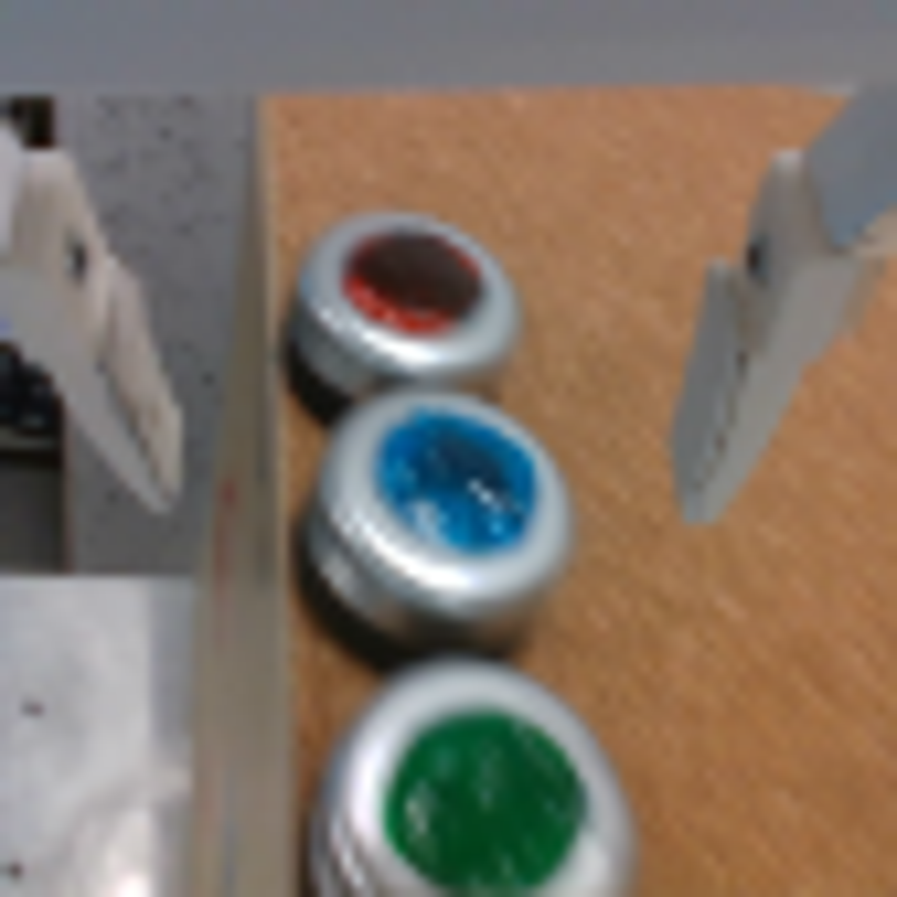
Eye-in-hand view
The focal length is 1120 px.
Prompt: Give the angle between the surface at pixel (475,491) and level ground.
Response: 6°.

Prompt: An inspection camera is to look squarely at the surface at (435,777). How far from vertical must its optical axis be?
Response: 8°.

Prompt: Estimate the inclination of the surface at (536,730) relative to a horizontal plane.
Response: 18°.

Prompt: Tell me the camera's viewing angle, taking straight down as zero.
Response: 42°.

